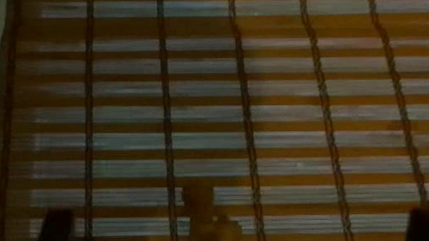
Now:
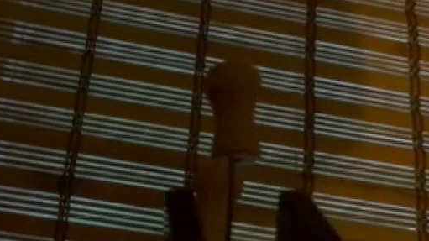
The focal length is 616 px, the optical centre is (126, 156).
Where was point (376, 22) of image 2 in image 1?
[293, 83]
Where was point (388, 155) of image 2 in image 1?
[314, 180]
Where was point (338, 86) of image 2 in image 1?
[271, 136]
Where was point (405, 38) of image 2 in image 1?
[317, 91]
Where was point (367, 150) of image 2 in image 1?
[298, 180]
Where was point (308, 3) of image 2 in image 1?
[240, 81]
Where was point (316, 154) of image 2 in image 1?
[261, 189]
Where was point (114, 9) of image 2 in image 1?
[102, 112]
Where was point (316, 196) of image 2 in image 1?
[265, 218]
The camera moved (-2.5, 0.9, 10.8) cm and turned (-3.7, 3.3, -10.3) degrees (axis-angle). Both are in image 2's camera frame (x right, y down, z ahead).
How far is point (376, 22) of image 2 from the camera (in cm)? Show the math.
Same point in image 1: (293, 83)
Lens distortion: small
Without the rotation = (293, 83) rotated by (3.7, -3.3, 10.3) degrees = (271, 72)
Shift in x = 271 - 376 = -105 px
Pixels from centre = 271 - 126 = 145 px
Depth = (focal length * move right - pixels from centre * move ahead) / shift = (616 * (-2.5) - 145 * 10.8) / (-105) = (-1540 - 1566) / (-105) = -3106 / (-105) = 29.6 cm
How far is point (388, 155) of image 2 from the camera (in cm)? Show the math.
Same point in image 1: (314, 180)
Lens distortion: small
Without the rotation = (314, 180) rotated by (3.7, -3.3, 10.3) degrees = (272, 170)
Shift in x = 272 - 388 = -116 px
Pixels from centre = 272 - 126 = 146 px
Depth = (focal length * move right - pixels from centre * move ahead) / shift = (616 * (-2.5) - 146 * 10.8) / (-116) = (-1540 - 1576.8) / (-116) = -3116.8 / (-116) = 26.9 cm
